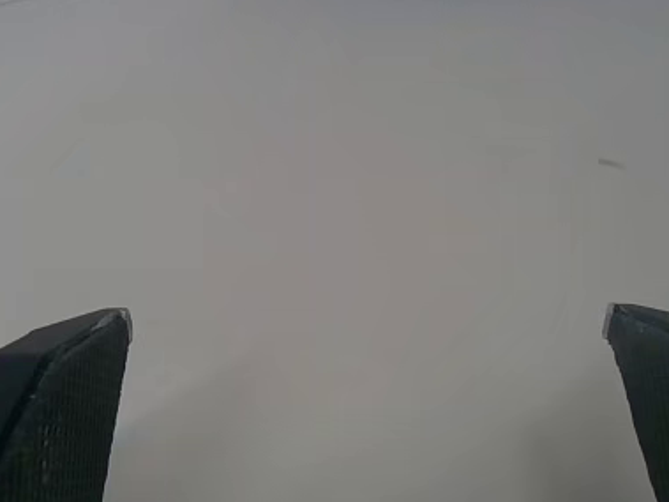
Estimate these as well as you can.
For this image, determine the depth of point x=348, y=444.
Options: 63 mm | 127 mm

127 mm

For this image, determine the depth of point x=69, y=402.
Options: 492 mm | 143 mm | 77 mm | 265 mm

77 mm

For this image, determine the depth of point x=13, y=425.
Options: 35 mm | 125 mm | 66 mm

66 mm

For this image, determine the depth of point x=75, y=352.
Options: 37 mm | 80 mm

80 mm

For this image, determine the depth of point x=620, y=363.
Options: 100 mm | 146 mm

100 mm

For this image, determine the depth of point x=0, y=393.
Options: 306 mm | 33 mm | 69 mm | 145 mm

69 mm

